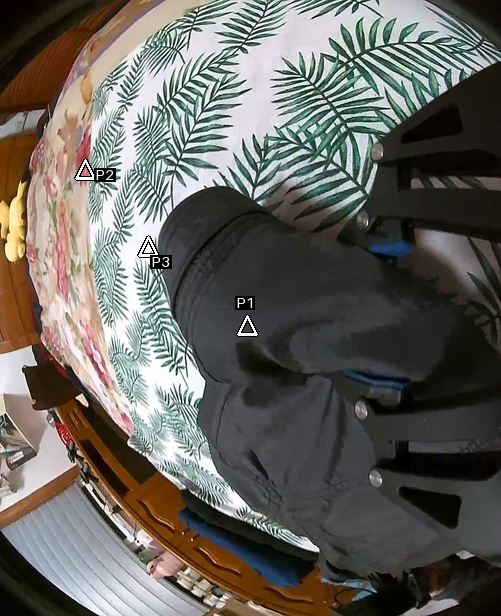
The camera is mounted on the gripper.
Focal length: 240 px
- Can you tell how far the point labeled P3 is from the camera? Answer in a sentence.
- The distance between the lens and the point labeled P3 is 24.2cm.
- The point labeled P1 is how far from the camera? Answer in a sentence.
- In this image, the depth of the point labeled P1 is roughly 9.3cm.
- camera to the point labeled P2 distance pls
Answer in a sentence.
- From where the picture was taken, the point labeled P2 is about 29.3cm away.
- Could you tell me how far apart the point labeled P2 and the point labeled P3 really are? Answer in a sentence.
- The distance from the point labeled P2 to the point labeled P3 is 28.8cm.
